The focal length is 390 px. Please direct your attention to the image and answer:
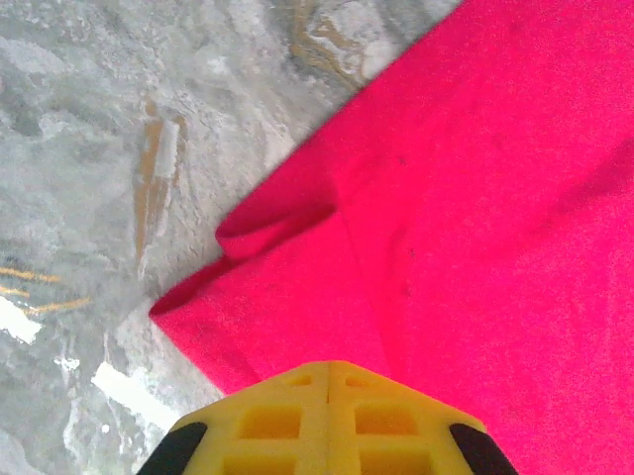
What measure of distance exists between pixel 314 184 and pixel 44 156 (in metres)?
0.091

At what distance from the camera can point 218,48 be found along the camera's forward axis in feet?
0.433

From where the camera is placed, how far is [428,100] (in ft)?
0.537

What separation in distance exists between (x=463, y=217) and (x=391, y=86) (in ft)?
0.229

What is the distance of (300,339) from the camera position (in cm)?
16.7

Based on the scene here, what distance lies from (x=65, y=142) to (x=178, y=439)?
10.7 cm

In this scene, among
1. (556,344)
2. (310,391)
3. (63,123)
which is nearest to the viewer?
(310,391)

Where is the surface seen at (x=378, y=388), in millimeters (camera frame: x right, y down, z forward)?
(11, 29, 76)

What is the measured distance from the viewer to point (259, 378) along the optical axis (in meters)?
0.163

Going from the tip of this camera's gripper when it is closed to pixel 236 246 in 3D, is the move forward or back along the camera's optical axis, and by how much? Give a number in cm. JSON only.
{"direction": "forward", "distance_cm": 5.5}

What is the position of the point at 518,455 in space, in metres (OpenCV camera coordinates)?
(0.122, 0.135, 0.238)

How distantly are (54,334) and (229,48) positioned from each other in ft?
0.384

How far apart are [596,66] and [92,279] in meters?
0.245

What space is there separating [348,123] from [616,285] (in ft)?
0.672

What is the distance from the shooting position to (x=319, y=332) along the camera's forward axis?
0.555 ft

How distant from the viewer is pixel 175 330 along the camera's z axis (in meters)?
0.148

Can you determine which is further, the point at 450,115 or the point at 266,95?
the point at 450,115

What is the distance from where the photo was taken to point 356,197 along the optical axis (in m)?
0.163

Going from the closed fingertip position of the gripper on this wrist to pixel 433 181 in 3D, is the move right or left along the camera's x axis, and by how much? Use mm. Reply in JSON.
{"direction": "right", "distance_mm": 49}

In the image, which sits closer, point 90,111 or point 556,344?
point 90,111

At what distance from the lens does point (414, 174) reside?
0.557 ft

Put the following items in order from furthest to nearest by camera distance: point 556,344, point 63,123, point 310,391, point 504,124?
1. point 556,344
2. point 504,124
3. point 63,123
4. point 310,391

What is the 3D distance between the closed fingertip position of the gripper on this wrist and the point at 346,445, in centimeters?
3.6

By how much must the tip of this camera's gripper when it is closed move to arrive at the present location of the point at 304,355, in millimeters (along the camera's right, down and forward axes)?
(-9, 16, 76)

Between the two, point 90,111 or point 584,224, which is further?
point 584,224

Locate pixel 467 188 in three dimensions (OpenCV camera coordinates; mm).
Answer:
(68, -23, 181)

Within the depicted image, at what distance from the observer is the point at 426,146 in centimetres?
16.9
